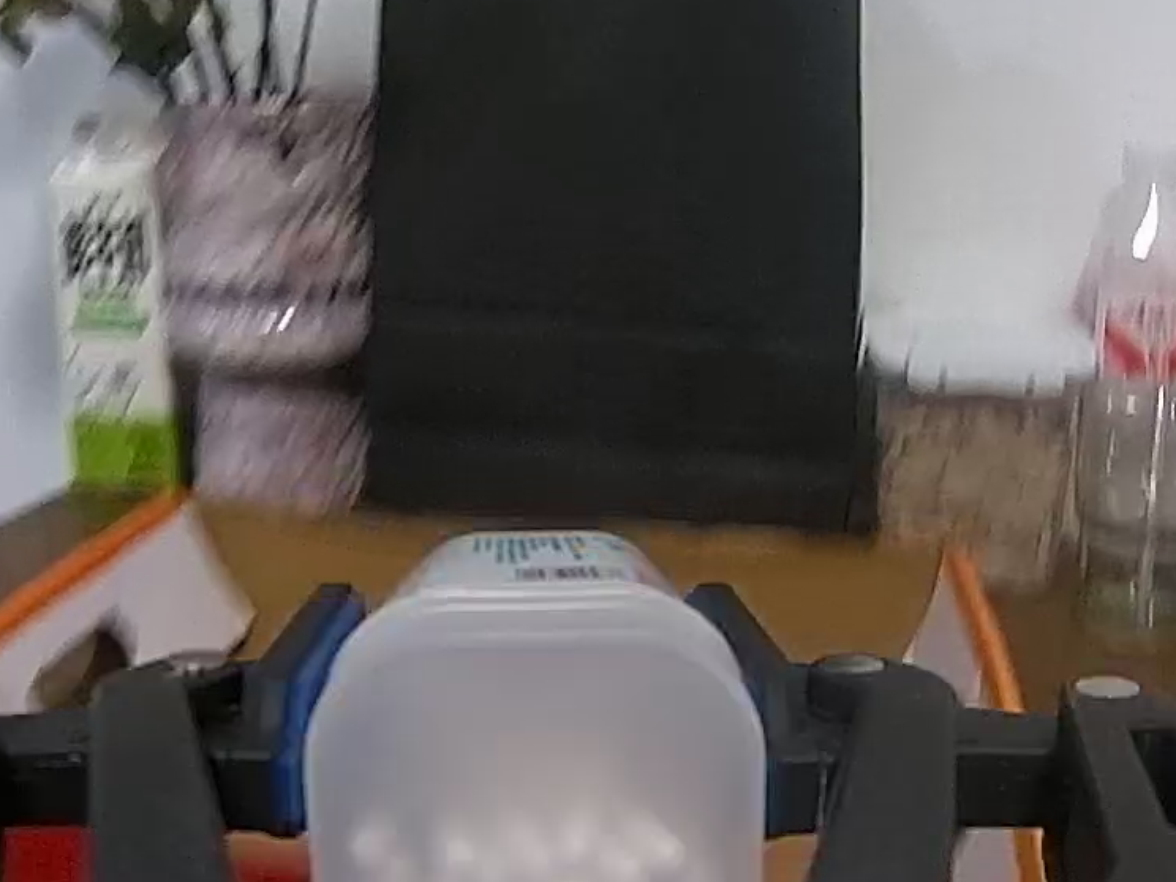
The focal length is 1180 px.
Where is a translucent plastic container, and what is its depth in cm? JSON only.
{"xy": [536, 742], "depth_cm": 8.1}
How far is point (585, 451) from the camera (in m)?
0.61
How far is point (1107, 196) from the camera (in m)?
0.61
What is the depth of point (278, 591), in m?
0.51
